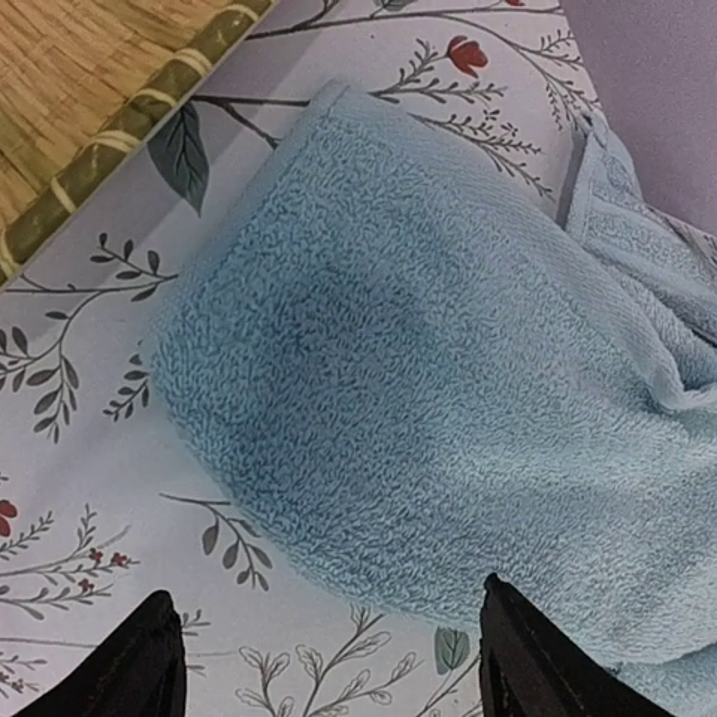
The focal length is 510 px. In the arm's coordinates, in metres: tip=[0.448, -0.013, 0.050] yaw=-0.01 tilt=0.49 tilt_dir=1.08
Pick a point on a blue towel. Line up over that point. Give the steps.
Blue towel: pixel (444, 389)
Going straight down, the gripper lands at: (303, 562)
Gap right in the image ≈ 0.039 m
Gap up in the image ≈ 0.042 m
Image right, in the arm's axes = (cos(yaw), sin(yaw)) = (cos(-0.01), sin(-0.01)) = (1.000, -0.010)
Image up, in the arm's axes = (-sin(yaw), cos(yaw)) = (0.010, 1.000)
Move = gap right × image right + gap up × image up = 0.039 × (1.000, -0.010) + 0.042 × (0.010, 1.000) = (0.039, 0.042) m
Goal = tip + move = (0.448, -0.013) + (0.039, 0.042) = (0.487, 0.029) m
Length of the move = √(0.039² + 0.042²) = 0.057 m
Lined up before moving (within 0.02 m)? 0.057 ≥ 0.02, so no
